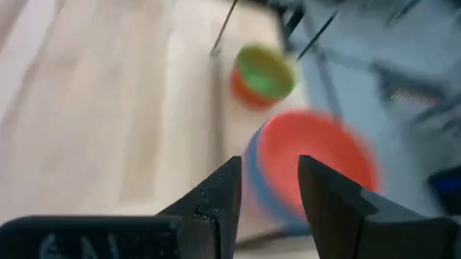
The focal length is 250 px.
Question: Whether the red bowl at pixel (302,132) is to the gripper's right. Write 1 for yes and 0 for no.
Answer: 1

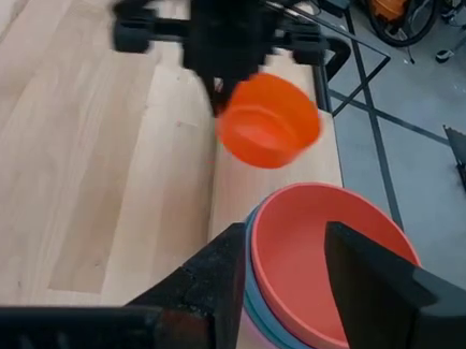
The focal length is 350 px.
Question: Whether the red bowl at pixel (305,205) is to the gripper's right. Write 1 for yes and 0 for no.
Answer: 1

